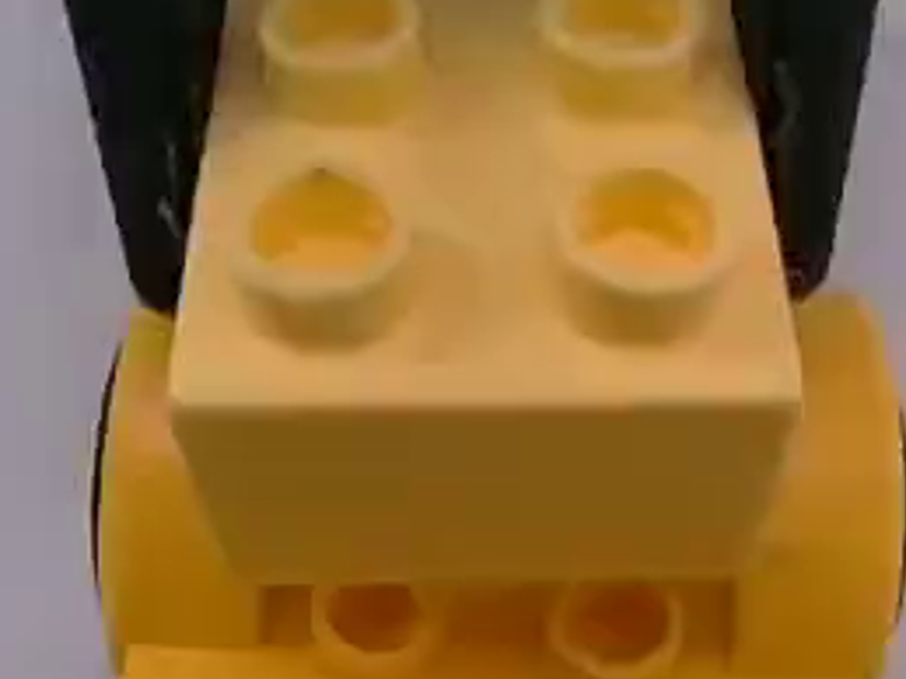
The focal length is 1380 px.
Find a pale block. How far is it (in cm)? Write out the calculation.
Pixel: (484, 194)
Edge pixels: (185, 273), (780, 265)
Apparent size = √((780 - 185)² + (273 - 265)²) = 595 px
True size ≈ 3.2 cm
Depth = focal length · true size / apparent size = 1380 · 3.2 / 595 = 7.4 cm
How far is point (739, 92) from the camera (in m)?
0.081
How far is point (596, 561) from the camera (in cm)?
8.1
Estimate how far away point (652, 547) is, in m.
0.080
